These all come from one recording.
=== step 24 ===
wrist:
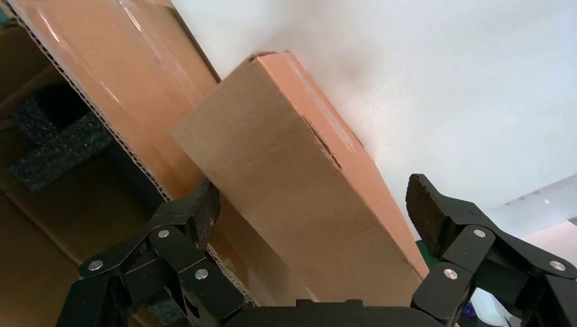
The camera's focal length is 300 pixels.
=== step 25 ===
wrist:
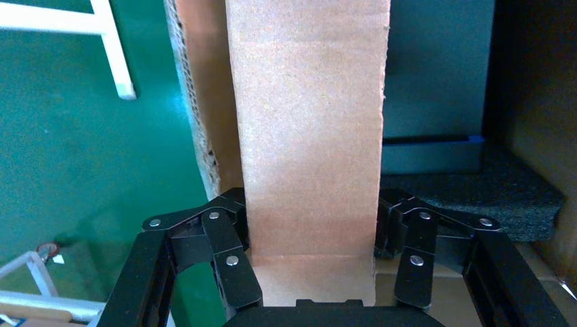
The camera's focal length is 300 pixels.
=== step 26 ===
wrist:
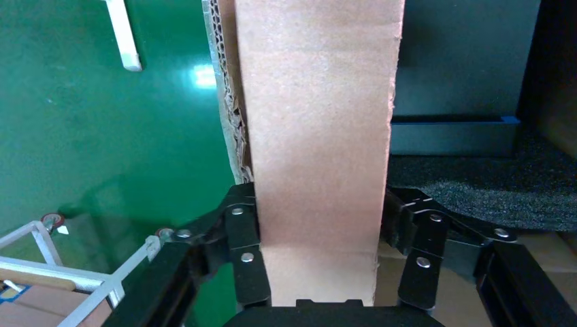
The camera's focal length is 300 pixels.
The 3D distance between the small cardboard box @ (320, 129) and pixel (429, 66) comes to 0.21 m.
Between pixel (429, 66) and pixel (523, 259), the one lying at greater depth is pixel (429, 66).
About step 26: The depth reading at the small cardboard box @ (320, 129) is 0.11 m.
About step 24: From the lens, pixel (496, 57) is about 0.31 m away.
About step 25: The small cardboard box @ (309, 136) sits 0.11 m from the camera.
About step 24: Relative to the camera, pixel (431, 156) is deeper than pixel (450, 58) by 0.05 m.
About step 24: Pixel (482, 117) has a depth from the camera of 0.34 m.
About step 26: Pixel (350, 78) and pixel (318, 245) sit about 0.07 m from each other.
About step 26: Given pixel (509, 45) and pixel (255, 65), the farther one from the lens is pixel (509, 45).
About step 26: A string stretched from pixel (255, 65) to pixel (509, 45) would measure 0.25 m.
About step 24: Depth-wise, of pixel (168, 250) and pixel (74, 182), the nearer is pixel (168, 250).
